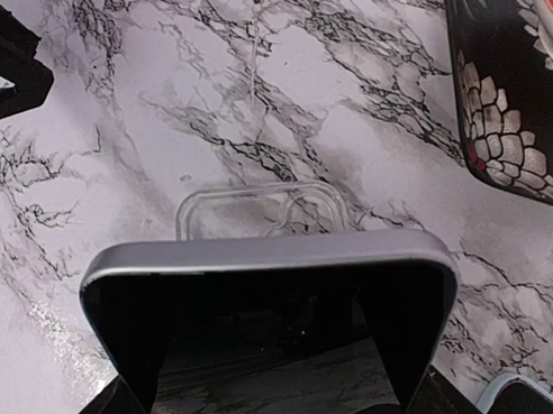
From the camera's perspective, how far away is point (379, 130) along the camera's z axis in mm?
192

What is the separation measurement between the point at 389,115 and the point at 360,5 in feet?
0.26

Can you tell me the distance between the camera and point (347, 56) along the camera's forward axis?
7.98 inches

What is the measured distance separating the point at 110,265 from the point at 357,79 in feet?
0.57

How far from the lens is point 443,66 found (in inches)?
7.99

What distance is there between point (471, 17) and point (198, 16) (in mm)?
168

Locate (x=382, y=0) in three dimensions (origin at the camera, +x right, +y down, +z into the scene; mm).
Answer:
(67, -130, 214)

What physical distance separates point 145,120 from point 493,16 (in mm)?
225

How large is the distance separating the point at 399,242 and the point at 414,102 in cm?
15.4

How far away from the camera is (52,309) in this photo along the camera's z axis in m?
0.17

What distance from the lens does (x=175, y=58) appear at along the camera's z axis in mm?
201

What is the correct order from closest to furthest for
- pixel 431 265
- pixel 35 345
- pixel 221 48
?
pixel 431 265 → pixel 35 345 → pixel 221 48

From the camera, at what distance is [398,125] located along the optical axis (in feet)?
0.63

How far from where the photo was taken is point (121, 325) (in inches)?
2.72

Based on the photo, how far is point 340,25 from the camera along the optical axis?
0.682 feet

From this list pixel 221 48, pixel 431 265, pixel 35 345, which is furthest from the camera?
pixel 221 48

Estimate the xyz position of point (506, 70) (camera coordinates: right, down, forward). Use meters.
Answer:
(0.137, -0.081, 0.193)

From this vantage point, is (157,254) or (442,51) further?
(442,51)

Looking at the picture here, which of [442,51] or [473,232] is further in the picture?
[442,51]

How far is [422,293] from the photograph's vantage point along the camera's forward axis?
68mm

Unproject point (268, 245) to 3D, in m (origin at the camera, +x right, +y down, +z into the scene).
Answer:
(-0.001, 0.007, 0.068)

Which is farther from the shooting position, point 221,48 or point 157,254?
point 221,48
